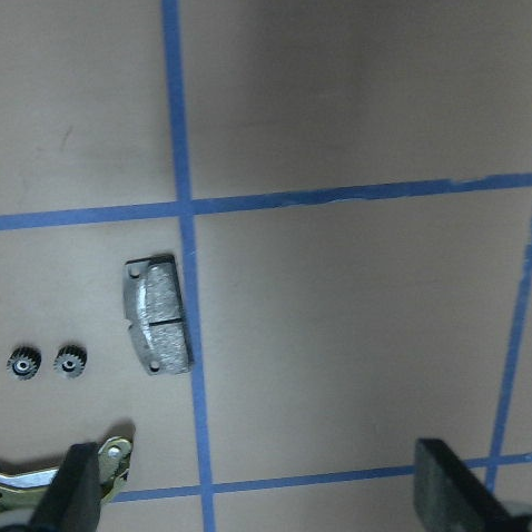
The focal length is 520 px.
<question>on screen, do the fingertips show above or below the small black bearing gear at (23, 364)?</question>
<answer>In the image, the fingertips are below the small black bearing gear at (23, 364).</answer>
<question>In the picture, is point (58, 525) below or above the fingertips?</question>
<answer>Point (58, 525) appears below the fingertips in the picture.</answer>
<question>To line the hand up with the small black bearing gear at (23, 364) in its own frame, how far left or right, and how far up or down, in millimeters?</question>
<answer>The alignment correction needed for the small black bearing gear at (23, 364) in the gripper's frame is 151 millimeters to the left and 37 millimeters down.</answer>
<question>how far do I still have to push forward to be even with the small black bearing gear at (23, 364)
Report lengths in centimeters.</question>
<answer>The small black bearing gear at (23, 364) is 20.9 centimeters ahead.</answer>
